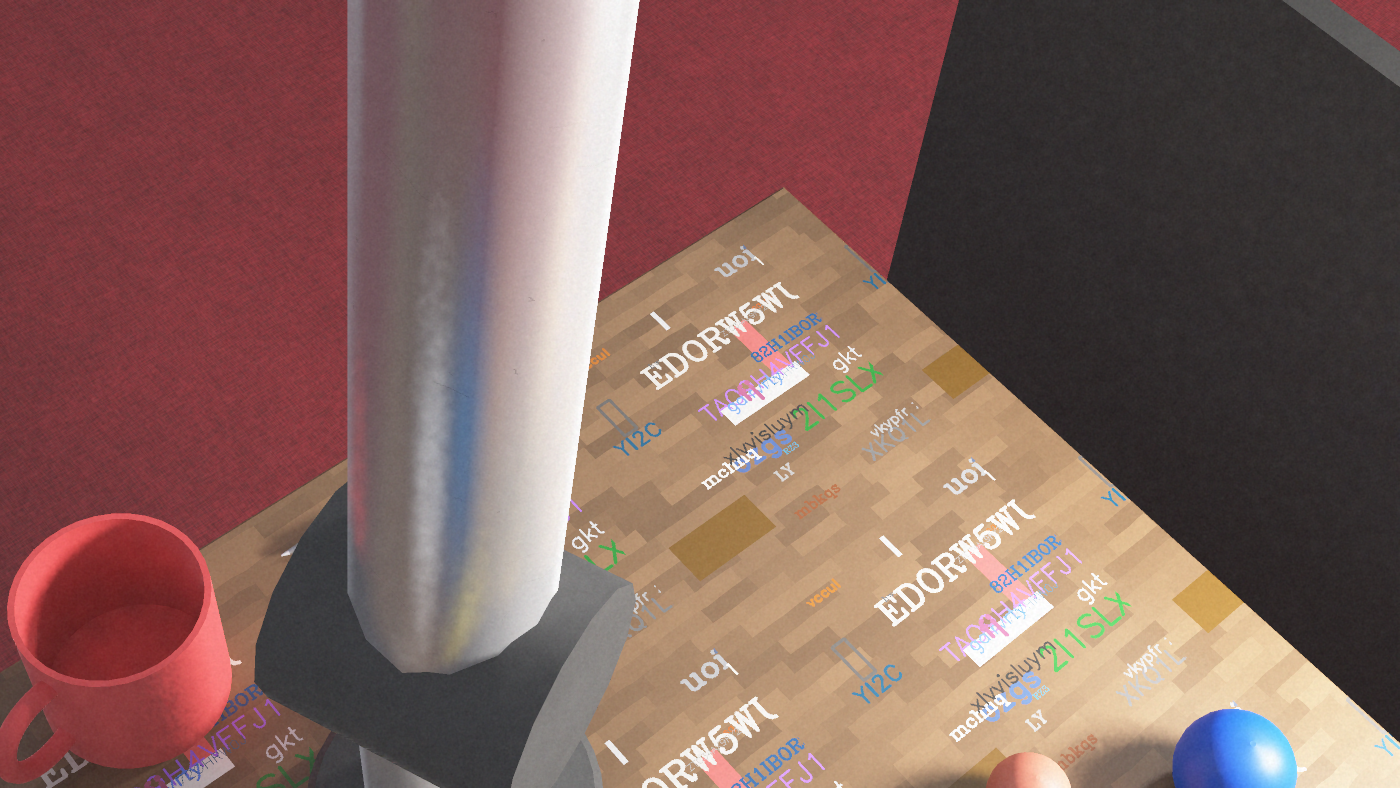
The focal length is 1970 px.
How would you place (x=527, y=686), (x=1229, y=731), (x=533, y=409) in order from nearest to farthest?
1. (x=533, y=409)
2. (x=527, y=686)
3. (x=1229, y=731)

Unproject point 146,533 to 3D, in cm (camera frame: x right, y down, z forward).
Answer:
(-25.3, 6.4, 90.0)

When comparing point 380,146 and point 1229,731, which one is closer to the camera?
point 380,146

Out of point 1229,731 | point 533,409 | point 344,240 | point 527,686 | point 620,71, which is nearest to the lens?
point 620,71

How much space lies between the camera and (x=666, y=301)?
1094 mm

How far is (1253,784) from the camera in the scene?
0.897 meters

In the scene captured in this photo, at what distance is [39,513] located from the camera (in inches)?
68.20

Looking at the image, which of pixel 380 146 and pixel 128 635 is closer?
pixel 380 146

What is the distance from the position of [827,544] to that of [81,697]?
37.3 centimetres

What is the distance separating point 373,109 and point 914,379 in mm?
593

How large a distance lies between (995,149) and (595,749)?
1.586 ft

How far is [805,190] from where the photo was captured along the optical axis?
6.648ft

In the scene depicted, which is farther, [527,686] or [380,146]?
[527,686]

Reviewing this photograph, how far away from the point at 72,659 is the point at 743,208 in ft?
3.829

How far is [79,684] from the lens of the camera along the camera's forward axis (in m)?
0.842

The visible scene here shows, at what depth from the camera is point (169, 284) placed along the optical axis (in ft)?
6.197

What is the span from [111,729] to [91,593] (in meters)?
0.082

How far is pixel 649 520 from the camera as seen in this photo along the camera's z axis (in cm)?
101.1

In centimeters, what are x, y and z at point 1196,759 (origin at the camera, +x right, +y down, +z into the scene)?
(22.9, 16.9, 90.9)

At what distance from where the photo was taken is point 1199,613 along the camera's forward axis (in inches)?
39.61

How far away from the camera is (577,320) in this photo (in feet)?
1.944

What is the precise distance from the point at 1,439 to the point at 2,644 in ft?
0.689

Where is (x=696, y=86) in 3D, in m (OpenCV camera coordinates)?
(-0.004, -0.328, 2.098)
